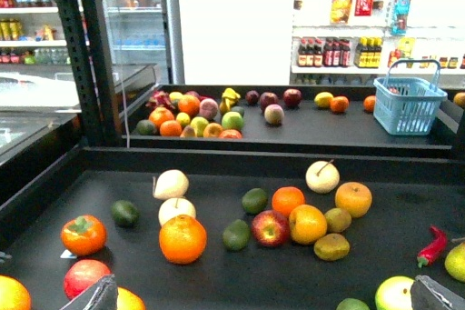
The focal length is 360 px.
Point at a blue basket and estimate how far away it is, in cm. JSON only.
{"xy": [406, 112], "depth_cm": 137.0}
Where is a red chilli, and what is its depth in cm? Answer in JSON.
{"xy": [432, 251], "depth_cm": 71.5}
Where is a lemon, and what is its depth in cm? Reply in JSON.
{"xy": [323, 99], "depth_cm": 174.4}
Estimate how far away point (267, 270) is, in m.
0.717
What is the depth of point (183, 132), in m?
1.281
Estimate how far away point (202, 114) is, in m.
1.517
